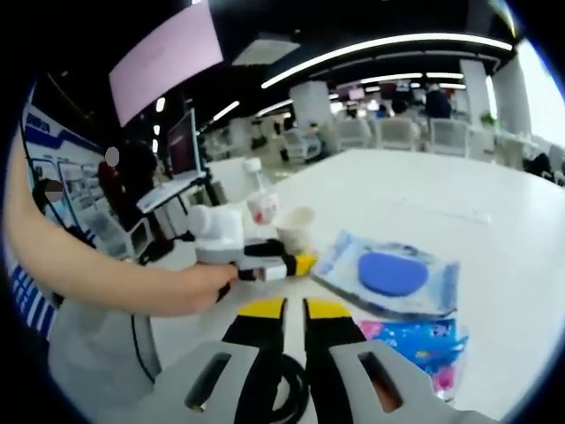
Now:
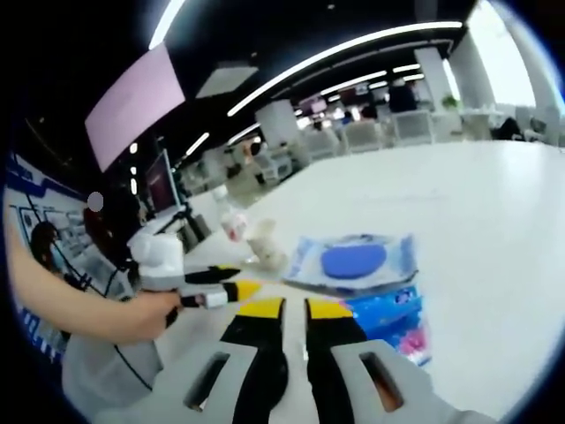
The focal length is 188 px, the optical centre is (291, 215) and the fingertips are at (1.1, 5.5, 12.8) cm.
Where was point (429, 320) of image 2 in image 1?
[466, 363]
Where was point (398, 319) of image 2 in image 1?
[439, 358]
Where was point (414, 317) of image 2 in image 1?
[452, 357]
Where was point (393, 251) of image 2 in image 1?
[435, 275]
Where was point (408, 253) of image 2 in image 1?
[450, 284]
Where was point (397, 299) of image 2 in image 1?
[435, 330]
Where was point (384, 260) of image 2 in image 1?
[424, 282]
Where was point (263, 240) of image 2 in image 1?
[298, 232]
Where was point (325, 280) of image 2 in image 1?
[358, 289]
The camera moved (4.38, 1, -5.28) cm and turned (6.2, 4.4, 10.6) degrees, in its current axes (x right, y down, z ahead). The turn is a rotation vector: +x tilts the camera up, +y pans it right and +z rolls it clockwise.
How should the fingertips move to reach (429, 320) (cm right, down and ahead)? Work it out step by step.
Same point in image 1: (466, 363)
Lens distortion: too large to triangulate
Depth by eye ≈ 14.2 cm
Right of the camera ≈ 15.6 cm
Down from the camera ≈ 11.8 cm
From the fingertips = (right, down, depth) - fingertips = (15.6, 11.8, 14.2) - (1.1, 5.5, 12.8) = (14.5, 6.3, 1.4) cm
Would the fingertips close on that exact spot? no
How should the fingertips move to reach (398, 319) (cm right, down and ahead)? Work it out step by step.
Same point in image 1: (439, 358)
Lens distortion: too large to triangulate
Depth by eye ≈ 14.0 cm
Right of the camera ≈ 10.4 cm
Down from the camera ≈ 10.1 cm
From the fingertips = (right, down, depth) - fingertips = (10.4, 10.1, 14.0) - (1.1, 5.5, 12.8) = (9.3, 4.6, 1.2) cm
Would the fingertips close on that exact spot? no
